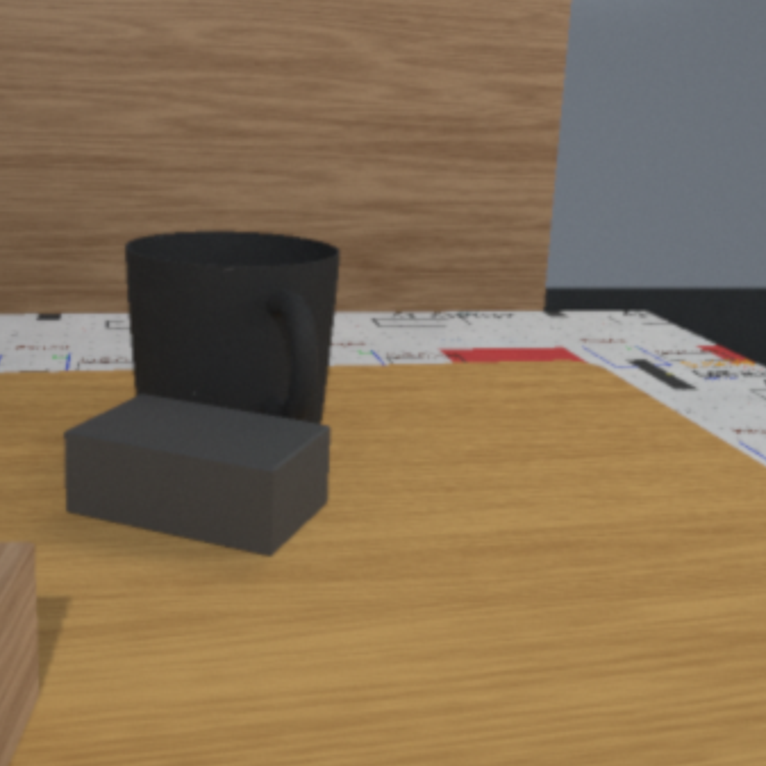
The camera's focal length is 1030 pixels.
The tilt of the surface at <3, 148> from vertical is 0 degrees.
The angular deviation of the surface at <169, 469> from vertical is 0 degrees.
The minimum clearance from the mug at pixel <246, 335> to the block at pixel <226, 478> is 0.017 metres.
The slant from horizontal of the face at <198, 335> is 86 degrees.
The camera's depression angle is 17 degrees.
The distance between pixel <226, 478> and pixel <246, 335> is 0.085 metres.
